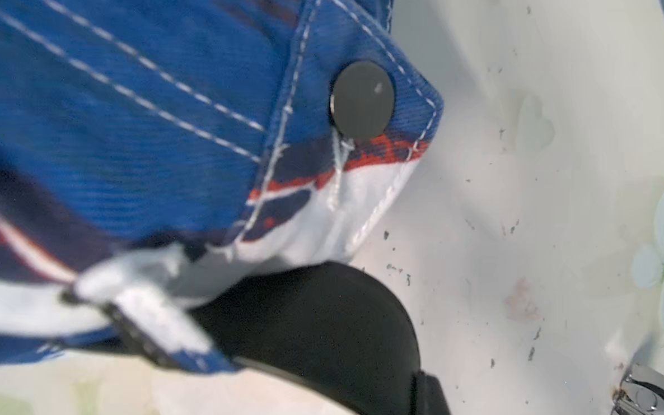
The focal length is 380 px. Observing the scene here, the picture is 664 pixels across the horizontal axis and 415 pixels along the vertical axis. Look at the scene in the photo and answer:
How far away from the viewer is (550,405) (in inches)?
9.84

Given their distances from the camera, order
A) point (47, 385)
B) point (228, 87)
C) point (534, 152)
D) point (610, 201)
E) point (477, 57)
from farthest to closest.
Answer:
point (610, 201), point (534, 152), point (477, 57), point (47, 385), point (228, 87)

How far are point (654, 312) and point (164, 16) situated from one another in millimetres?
391

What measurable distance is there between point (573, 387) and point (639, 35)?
25.1 cm

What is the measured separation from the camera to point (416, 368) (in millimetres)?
94

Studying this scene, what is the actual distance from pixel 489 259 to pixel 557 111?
0.337 ft

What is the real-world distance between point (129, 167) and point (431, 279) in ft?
0.557

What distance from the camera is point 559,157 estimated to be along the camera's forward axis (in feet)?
0.750

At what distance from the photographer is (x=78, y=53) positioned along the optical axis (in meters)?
0.064

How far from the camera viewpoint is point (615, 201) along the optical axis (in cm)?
25.4

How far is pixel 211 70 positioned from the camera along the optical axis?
0.076 metres

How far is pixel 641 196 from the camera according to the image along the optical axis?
26.5cm

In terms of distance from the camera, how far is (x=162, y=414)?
0.173 metres

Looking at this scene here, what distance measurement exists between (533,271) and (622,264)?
0.099m

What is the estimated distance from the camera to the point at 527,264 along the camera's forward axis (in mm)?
229

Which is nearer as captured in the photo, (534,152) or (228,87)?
(228,87)

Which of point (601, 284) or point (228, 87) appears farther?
point (601, 284)

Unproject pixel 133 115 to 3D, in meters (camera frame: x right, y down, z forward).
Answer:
(-0.032, -0.015, 0.068)

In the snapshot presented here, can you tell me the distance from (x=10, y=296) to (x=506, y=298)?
0.227 metres

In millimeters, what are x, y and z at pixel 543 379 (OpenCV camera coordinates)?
(144, 109, 245)

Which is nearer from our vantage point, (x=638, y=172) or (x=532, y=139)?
(x=532, y=139)

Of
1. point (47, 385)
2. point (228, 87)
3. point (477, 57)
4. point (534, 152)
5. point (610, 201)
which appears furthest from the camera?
point (610, 201)

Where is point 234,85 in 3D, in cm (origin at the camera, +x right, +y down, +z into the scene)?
(-1.9, -2.4, 8.0)
